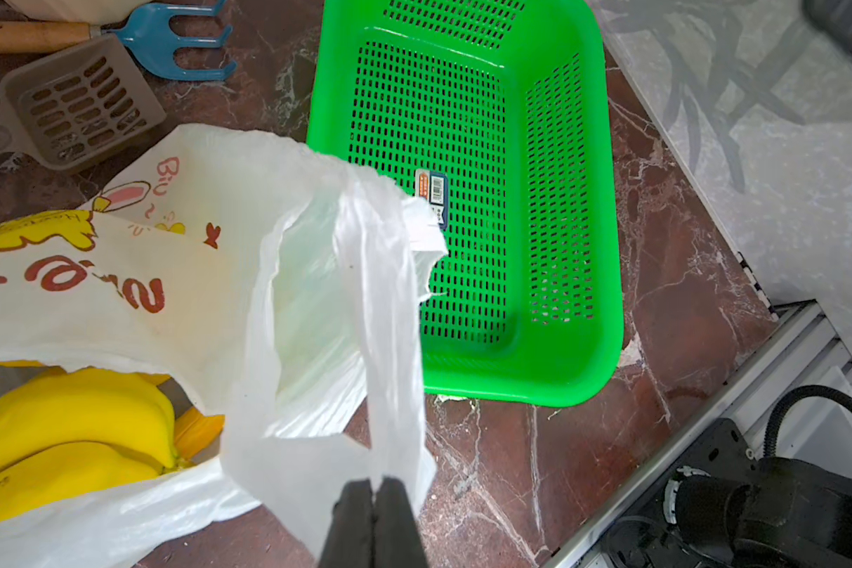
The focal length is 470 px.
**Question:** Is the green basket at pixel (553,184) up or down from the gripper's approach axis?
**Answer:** down

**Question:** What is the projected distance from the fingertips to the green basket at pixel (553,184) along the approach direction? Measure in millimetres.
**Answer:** 363

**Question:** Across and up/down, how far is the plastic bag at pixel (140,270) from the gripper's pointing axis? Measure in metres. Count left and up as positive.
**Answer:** +0.119, -0.035

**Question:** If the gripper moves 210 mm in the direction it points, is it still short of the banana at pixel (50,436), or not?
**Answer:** no

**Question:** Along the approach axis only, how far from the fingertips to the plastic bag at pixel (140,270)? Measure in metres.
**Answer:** 0.146

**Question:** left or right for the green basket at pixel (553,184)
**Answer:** right

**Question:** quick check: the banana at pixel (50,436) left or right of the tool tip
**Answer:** left

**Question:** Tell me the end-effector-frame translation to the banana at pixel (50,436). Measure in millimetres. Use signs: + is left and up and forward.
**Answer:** +148, -85, +92

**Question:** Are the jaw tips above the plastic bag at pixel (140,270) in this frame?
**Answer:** no

